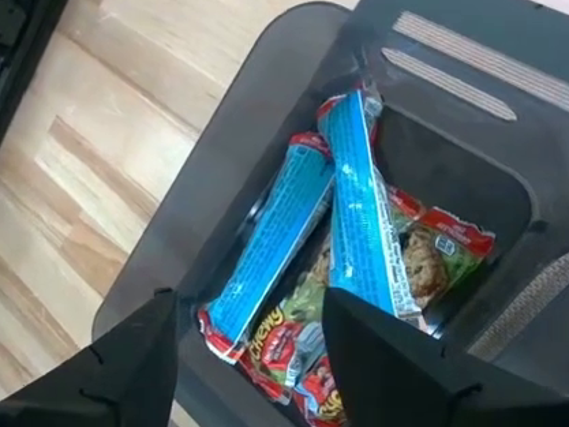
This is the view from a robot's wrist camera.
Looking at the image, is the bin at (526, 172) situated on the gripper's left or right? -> I'd say right.
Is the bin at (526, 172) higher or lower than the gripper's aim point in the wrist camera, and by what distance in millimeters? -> Moving 12 mm up aligns it.
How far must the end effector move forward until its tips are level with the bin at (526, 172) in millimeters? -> It's 104 mm.
